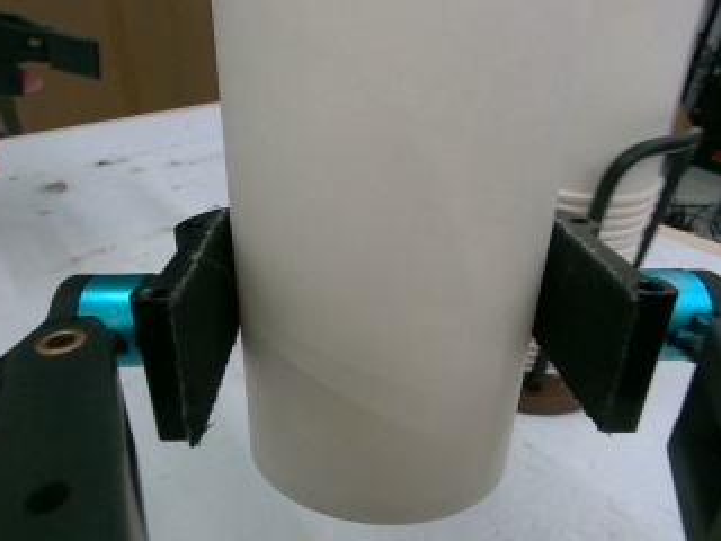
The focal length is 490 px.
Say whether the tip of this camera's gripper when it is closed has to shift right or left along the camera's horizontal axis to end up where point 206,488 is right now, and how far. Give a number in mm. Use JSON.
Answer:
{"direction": "left", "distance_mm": 66}

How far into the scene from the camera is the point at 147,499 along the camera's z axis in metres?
0.19

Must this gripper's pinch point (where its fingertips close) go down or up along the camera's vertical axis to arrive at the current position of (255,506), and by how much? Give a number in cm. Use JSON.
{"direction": "down", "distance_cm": 8.5}

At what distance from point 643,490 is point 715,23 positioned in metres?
3.17

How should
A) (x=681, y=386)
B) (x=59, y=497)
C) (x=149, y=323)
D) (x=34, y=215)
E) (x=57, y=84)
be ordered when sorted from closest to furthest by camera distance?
(x=59, y=497)
(x=149, y=323)
(x=681, y=386)
(x=34, y=215)
(x=57, y=84)

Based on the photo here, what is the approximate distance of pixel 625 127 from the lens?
0.18 meters

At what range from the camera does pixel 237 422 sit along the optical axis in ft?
0.72

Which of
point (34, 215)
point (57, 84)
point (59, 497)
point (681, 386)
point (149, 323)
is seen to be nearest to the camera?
point (59, 497)

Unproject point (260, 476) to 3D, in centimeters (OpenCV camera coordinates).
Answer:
(-4.1, 8.4, 19.8)

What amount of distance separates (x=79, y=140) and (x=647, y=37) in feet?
1.84

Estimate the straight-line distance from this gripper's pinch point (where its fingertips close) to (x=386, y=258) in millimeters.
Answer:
45

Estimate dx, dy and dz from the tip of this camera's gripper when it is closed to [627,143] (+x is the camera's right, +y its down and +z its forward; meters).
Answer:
(0.095, -0.054, 0.072)

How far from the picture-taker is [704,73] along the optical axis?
2582 millimetres

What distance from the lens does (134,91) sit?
5.873ft

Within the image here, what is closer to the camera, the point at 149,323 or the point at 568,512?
the point at 149,323

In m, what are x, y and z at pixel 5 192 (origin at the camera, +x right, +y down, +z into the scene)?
(-0.314, -0.069, 0.418)

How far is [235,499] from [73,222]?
0.942 ft

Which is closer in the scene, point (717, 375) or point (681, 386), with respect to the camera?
point (717, 375)

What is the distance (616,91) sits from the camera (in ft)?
0.58

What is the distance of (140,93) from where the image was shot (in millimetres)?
1806

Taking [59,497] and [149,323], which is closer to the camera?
[59,497]

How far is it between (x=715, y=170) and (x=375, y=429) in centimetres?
303.0

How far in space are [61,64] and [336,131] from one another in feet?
1.09

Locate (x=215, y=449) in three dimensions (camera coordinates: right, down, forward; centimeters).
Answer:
(-6.2, 7.7, 20.7)

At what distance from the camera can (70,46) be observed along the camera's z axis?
0.989ft

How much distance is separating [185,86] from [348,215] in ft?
6.80

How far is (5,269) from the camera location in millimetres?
317
